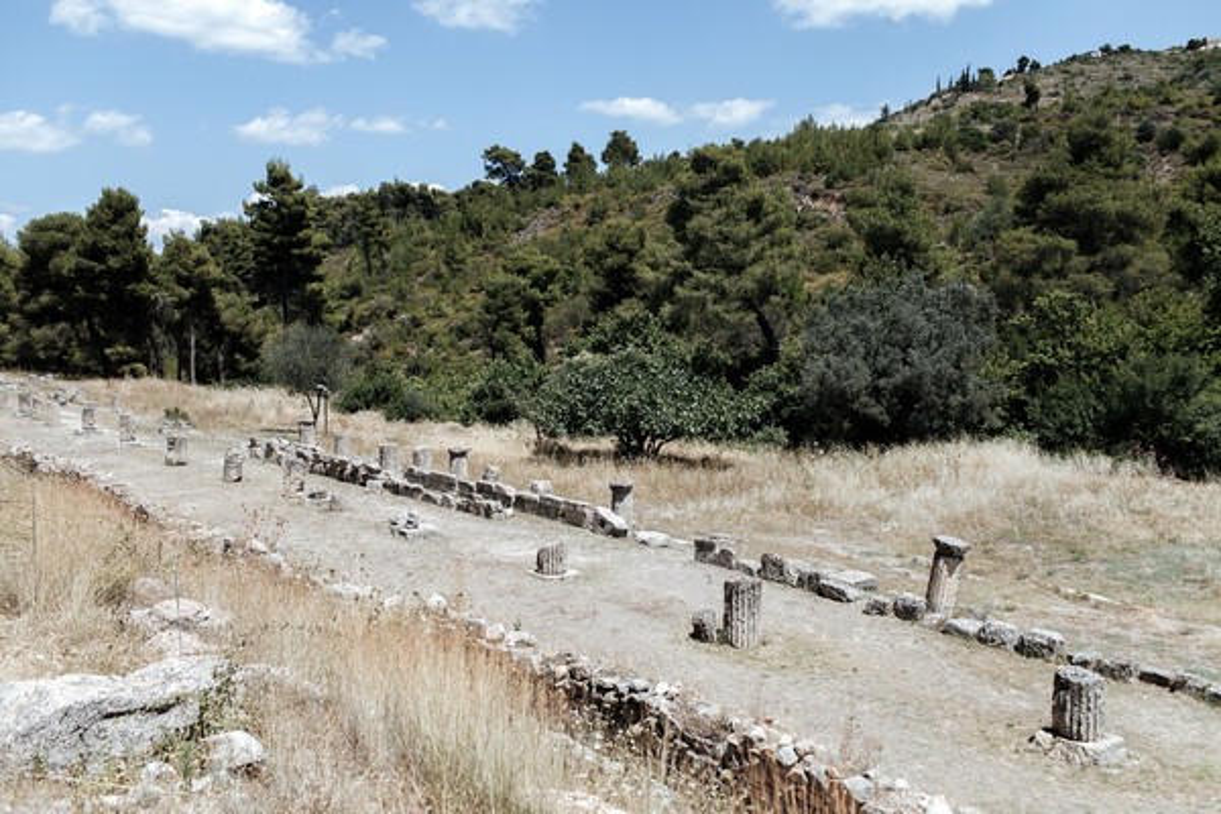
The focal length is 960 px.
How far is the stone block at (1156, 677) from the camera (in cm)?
971.9
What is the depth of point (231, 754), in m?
5.375
